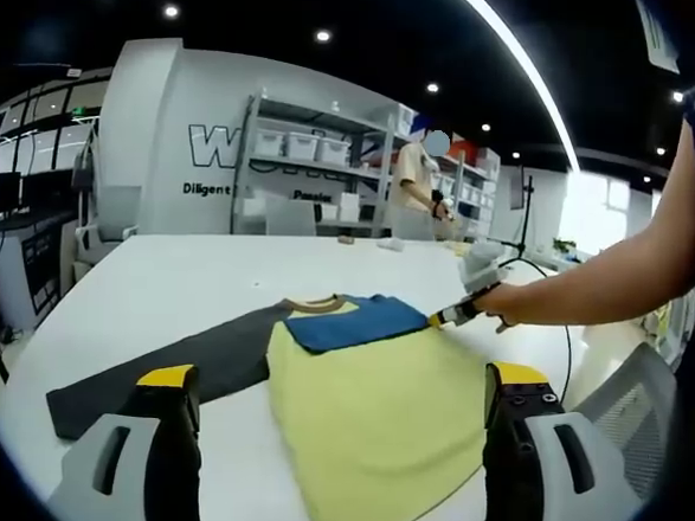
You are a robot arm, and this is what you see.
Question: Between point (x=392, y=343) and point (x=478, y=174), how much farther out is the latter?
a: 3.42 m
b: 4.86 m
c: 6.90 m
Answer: a: 3.42 m

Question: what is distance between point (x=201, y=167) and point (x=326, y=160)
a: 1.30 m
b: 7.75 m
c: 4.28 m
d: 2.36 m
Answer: a: 1.30 m

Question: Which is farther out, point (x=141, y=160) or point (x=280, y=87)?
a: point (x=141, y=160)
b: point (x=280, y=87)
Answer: b: point (x=280, y=87)

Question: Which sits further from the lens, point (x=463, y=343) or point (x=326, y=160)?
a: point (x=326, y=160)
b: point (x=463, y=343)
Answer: a: point (x=326, y=160)

